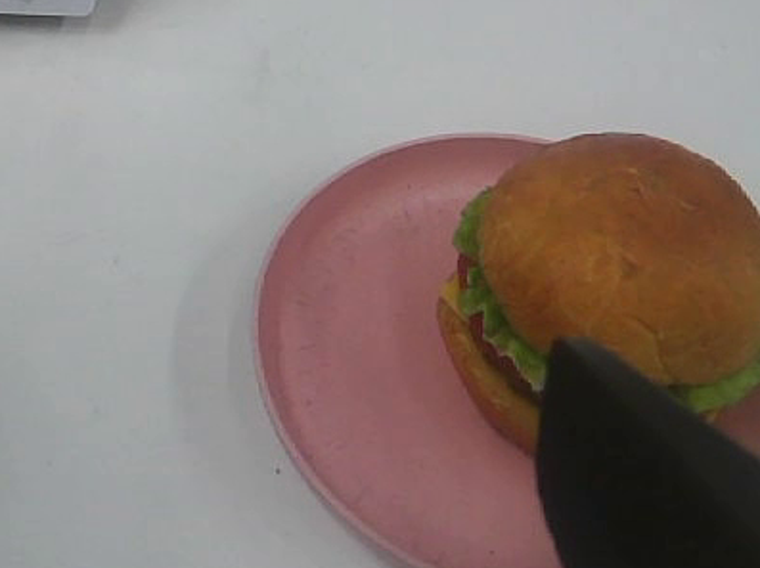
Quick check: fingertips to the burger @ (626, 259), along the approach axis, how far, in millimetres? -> 166 millimetres
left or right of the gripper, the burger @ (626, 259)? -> right
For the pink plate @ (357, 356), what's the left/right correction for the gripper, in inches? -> 1.3 inches to the right
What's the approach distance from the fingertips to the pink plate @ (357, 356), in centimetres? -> 22.6 centimetres
